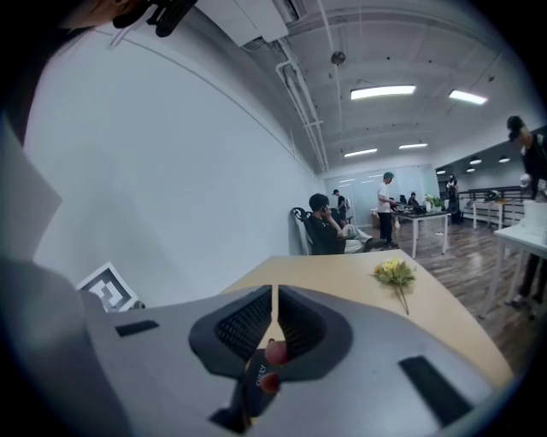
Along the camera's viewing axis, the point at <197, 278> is 52.2 cm out.
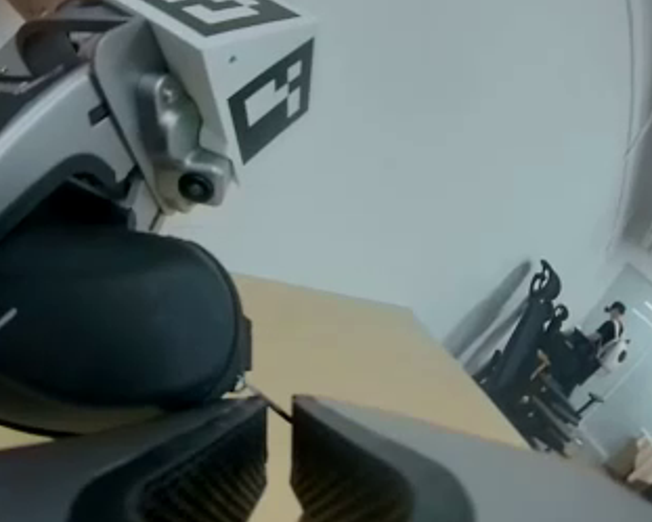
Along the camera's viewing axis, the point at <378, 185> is 61.9 cm out.
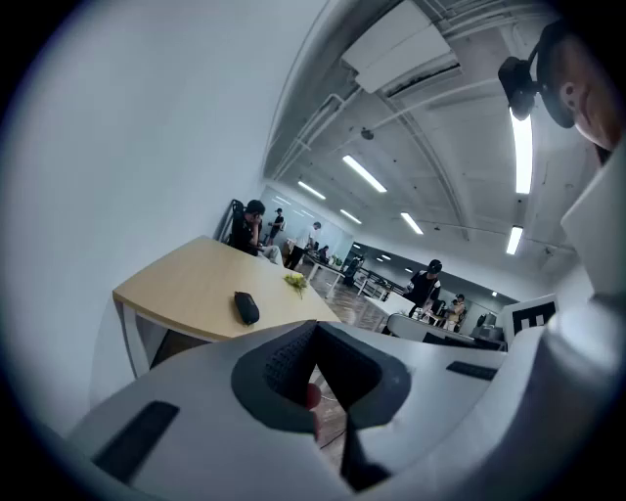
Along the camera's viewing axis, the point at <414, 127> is 158.4 cm out.
